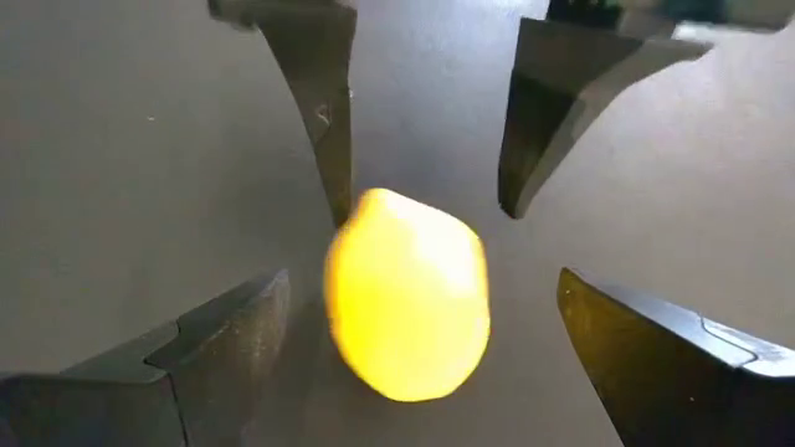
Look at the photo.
Need to align with the lemon @ (406, 278): what's my horizontal and vertical correction? Left: 0.8 cm, up: 0.4 cm
Camera distance of the lemon @ (406, 278)? 11.0 cm
